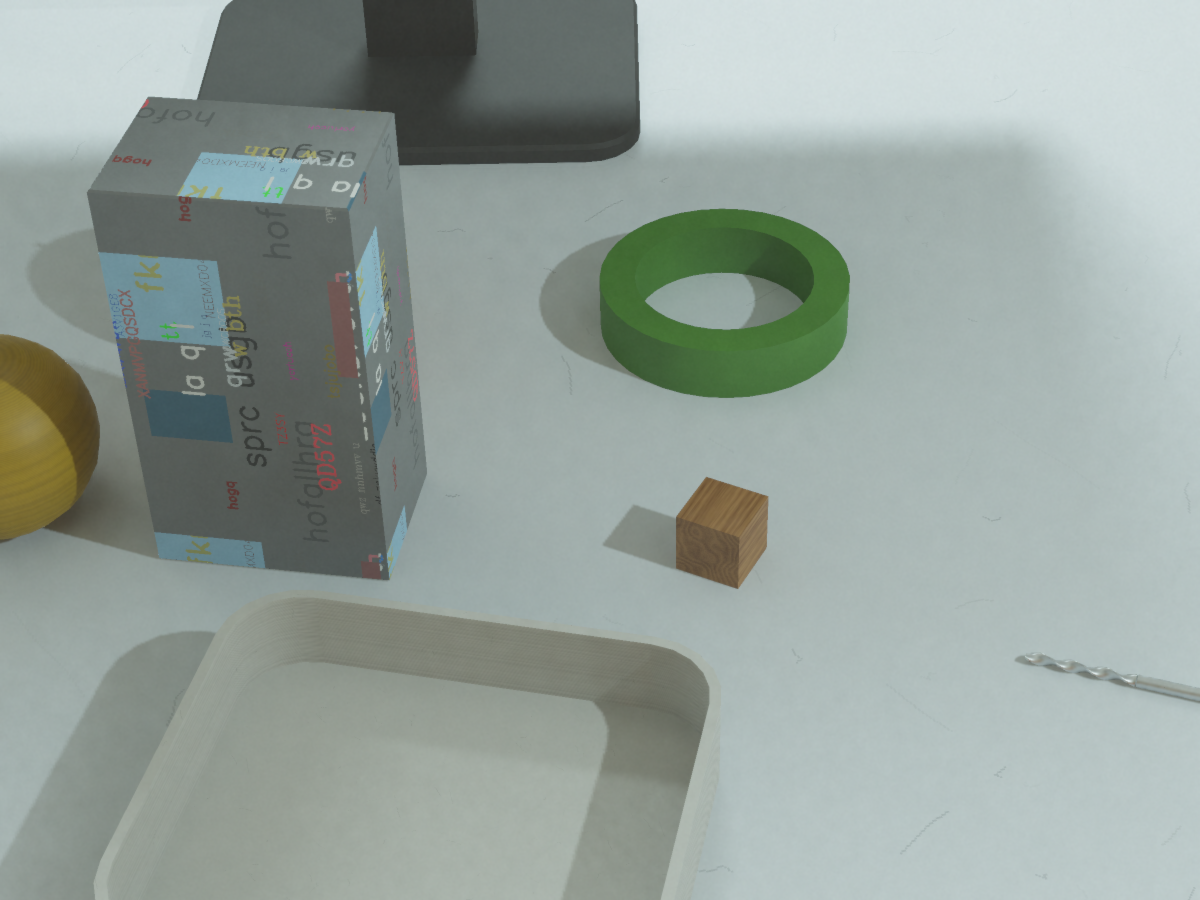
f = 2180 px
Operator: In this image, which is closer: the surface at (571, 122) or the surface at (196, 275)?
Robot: the surface at (196, 275)
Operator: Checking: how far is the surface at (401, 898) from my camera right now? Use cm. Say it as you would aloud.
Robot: seventy centimetres
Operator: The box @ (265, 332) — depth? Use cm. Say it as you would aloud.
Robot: seventy-five centimetres
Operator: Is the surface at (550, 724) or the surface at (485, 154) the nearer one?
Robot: the surface at (550, 724)
